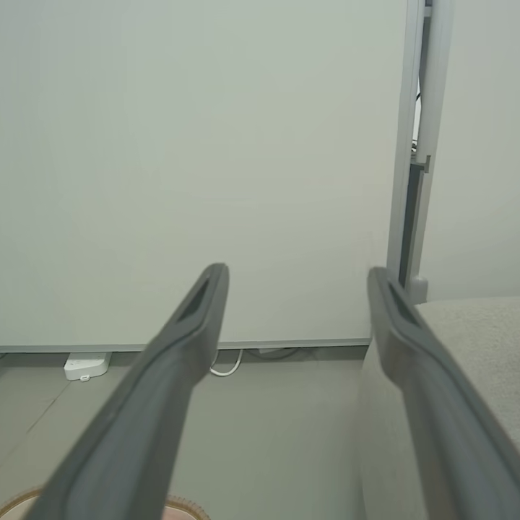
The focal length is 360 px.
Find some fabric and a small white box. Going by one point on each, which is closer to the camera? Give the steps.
Fabric: at (487, 329), depth ≈ 40.0 cm
Small white box: at (87, 365), depth ≈ 84.3 cm
Comparison: 40.0 < 84.3
Answer: fabric
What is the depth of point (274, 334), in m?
0.830
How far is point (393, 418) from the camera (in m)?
0.359
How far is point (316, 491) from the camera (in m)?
0.589
